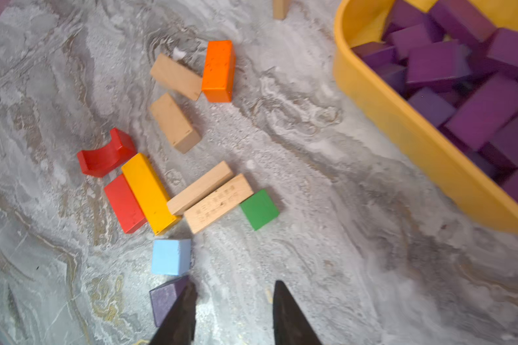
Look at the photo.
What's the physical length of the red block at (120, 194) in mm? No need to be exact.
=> Roughly 63mm.
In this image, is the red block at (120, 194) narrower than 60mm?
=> yes
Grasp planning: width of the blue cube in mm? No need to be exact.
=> I'd put it at 38mm.
